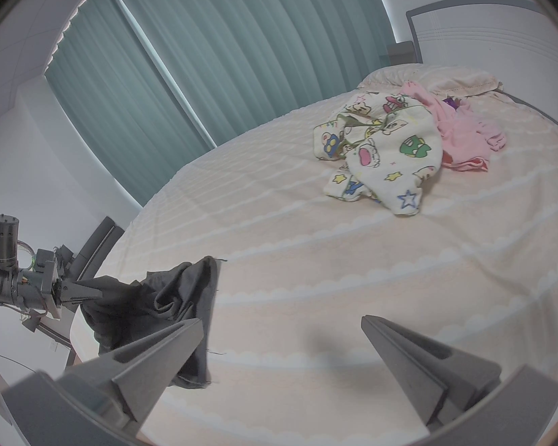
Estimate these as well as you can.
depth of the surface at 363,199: 24.5 cm.
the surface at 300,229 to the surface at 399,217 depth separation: 6.7 cm.
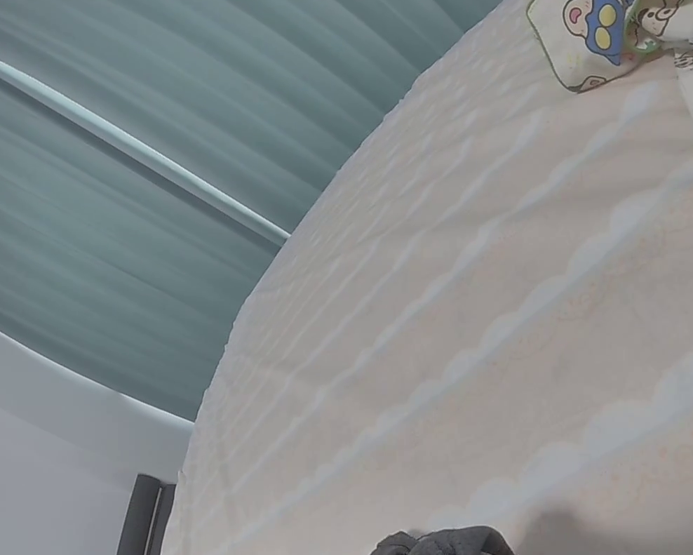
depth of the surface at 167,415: 232.5 cm.
